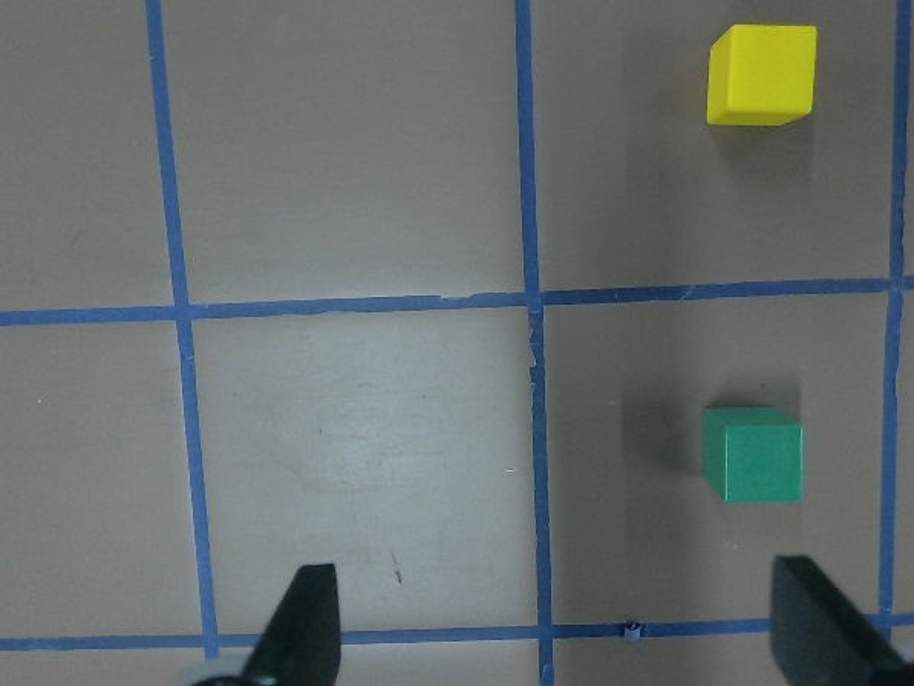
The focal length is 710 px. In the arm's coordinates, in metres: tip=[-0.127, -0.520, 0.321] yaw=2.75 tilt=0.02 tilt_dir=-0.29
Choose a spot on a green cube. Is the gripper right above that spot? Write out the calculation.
Green cube: pixel (754, 444)
Spot straight below the gripper: (522, 353)
Offset right in the image ≈ 0.143 m
Offset up in the image ≈ -0.051 m
Image right, in the arm's axes = (cos(yaw), sin(yaw)) = (cos(2.75), sin(2.75)) = (-0.924, 0.382)
Image up, in the arm's axes = (-sin(yaw), cos(yaw)) = (-0.382, -0.924)
Move = offset right × image right + offset up × image up = 0.143 × (-0.924, 0.382) + (-0.051) × (-0.382, -0.924) = (-0.113, 0.102) m
Target = tip + move = (-0.127, -0.520) + (-0.113, 0.102) = (-0.240, -0.418) m
Length of the move = √((-0.113)² + 0.102²) = 0.152 m
Lined up (within 0.02 m)? 0.152 ≥ 0.02, so no
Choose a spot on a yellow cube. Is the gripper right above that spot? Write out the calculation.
Yellow cube: pixel (763, 65)
Spot straight below the gripper: (522, 353)
Offset right in the image ≈ 0.141 m
Offset up in the image ≈ 0.178 m
Image right, in the arm's axes = (cos(yaw), sin(yaw)) = (cos(2.75), sin(2.75)) = (-0.924, 0.382)
Image up, in the arm's axes = (-sin(yaw), cos(yaw)) = (-0.382, -0.924)
Move = offset right × image right + offset up × image up = 0.141 × (-0.924, 0.382) + 0.178 × (-0.382, -0.924) = (-0.198, -0.111) m
Target = tip + move = (-0.127, -0.520) + (-0.198, -0.111) = (-0.325, -0.631) m
Length of the move = √((-0.198)² + (-0.111)²) = 0.227 m
Lined up (within 0.02 m)? 0.227 ≥ 0.02, so no
